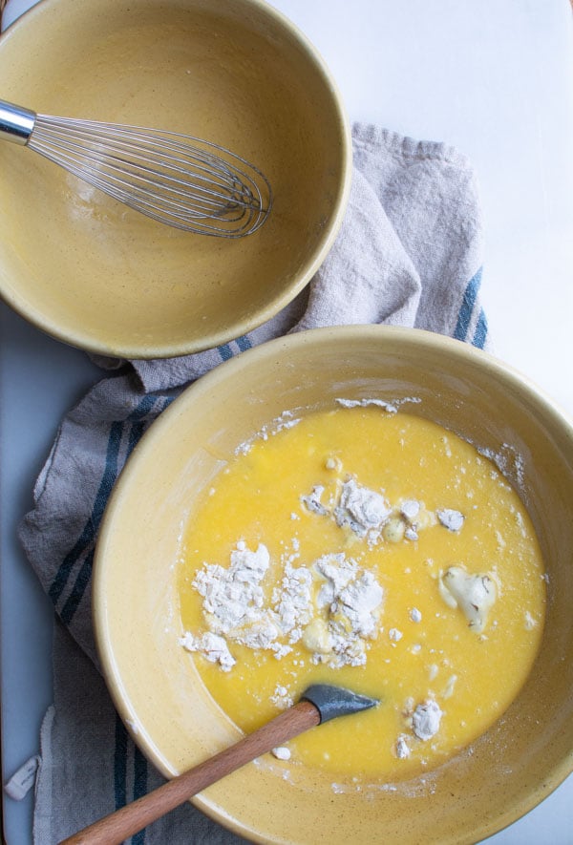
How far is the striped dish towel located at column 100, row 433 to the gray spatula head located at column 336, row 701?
21.3 centimetres
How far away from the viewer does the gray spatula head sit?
75.7 centimetres
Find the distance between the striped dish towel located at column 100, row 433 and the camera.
80.4 centimetres
